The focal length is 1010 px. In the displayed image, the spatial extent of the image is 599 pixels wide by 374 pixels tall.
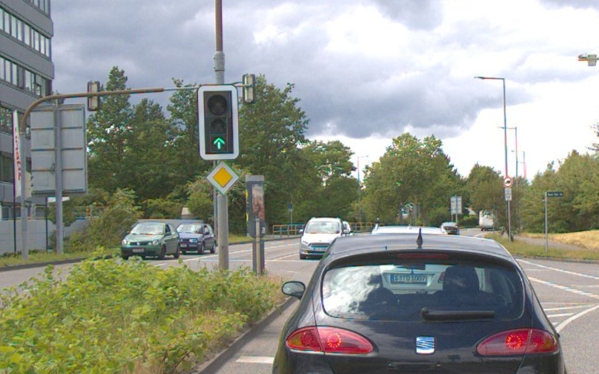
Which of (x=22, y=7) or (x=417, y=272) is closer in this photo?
(x=417, y=272)

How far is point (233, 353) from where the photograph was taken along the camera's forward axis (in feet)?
38.0

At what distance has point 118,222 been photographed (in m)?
65.2

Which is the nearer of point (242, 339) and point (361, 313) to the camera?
point (361, 313)

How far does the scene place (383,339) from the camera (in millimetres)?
5316

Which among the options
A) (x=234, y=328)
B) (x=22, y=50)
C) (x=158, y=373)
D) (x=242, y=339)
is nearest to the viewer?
(x=158, y=373)

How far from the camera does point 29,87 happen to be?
7884cm

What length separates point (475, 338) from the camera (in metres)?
5.19

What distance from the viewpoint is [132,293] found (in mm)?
12910

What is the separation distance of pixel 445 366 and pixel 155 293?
23.7 ft

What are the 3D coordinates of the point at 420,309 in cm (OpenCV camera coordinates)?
(70, 68, 580)

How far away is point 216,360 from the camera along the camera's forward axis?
10486mm

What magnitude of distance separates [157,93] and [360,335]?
98.8ft

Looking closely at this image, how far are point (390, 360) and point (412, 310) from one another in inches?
25.9

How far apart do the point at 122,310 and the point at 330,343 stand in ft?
23.0

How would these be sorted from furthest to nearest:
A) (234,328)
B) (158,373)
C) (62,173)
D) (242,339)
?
(62,173) > (242,339) > (234,328) > (158,373)

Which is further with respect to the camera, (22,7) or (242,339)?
(22,7)

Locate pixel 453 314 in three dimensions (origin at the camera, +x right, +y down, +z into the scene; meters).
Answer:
(0.80, 0.64, 5.19)

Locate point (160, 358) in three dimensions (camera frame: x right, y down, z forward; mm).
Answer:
(-1194, 1420, 8841)

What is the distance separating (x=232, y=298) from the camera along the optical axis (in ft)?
47.2

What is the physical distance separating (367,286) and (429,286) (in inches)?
27.6

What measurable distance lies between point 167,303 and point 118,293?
3.61 feet

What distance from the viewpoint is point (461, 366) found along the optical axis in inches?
202
